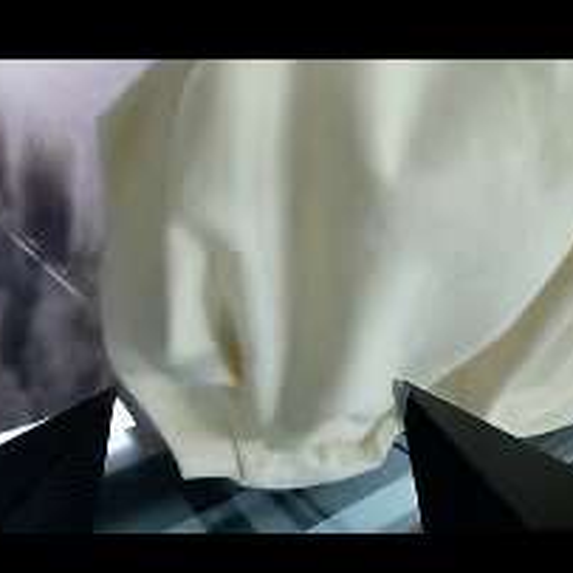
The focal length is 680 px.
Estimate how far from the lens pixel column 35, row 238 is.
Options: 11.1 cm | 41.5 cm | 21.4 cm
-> 21.4 cm
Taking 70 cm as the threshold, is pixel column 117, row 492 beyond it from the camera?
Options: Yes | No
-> No
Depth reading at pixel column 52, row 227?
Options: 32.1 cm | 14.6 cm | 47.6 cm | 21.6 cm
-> 21.6 cm
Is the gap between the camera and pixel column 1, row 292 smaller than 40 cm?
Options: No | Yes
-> Yes
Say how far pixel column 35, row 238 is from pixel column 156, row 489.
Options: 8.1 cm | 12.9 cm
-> 12.9 cm
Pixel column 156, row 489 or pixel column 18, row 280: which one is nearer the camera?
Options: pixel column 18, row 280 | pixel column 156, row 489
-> pixel column 18, row 280
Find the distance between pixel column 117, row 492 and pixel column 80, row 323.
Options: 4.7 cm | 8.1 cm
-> 8.1 cm
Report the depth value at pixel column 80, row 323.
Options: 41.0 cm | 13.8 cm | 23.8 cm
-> 23.8 cm
